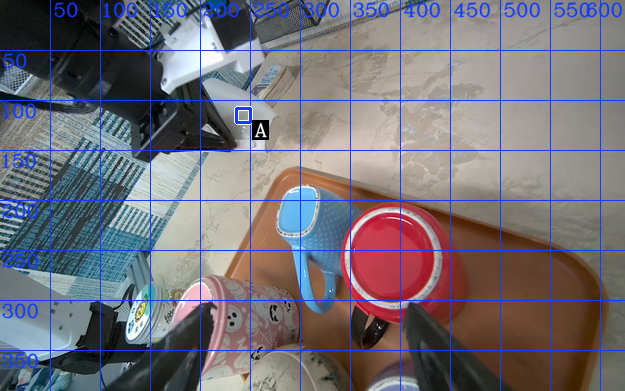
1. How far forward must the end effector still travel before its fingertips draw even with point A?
The approach depth from the fingertips to point A is about 23.8 cm.
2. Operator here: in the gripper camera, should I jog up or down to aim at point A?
To be aimed dead at point A, I should move in my camera view up.
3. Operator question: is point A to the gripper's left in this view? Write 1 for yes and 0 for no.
1
